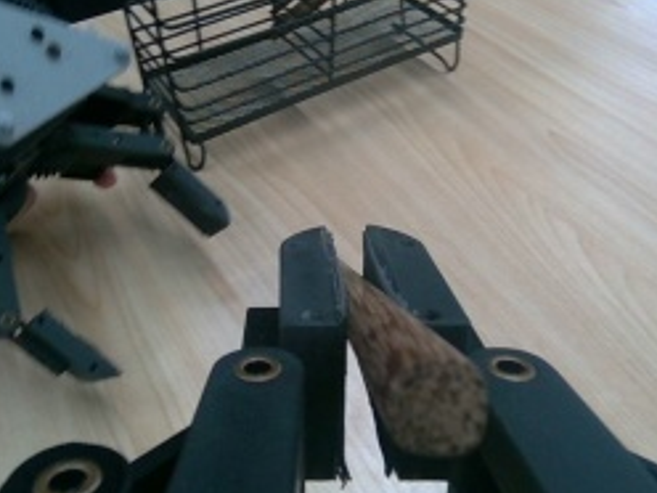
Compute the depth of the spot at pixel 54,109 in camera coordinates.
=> Looks like 199 mm.
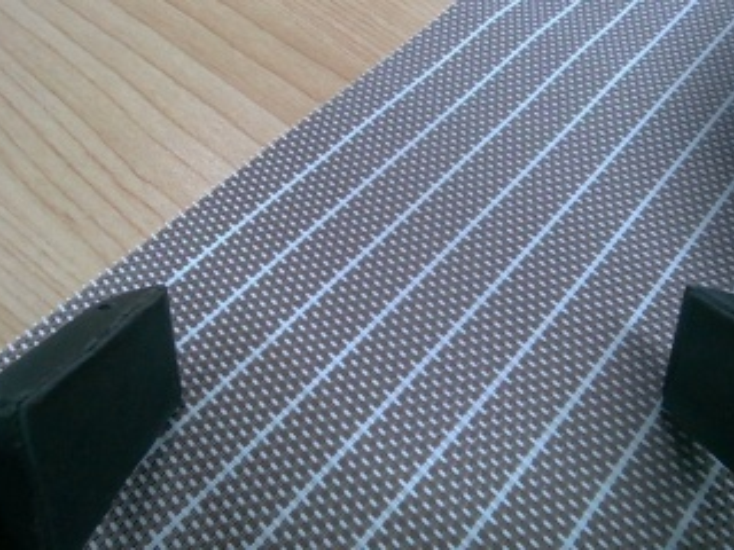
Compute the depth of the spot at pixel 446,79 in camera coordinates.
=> Looks like 133 mm.
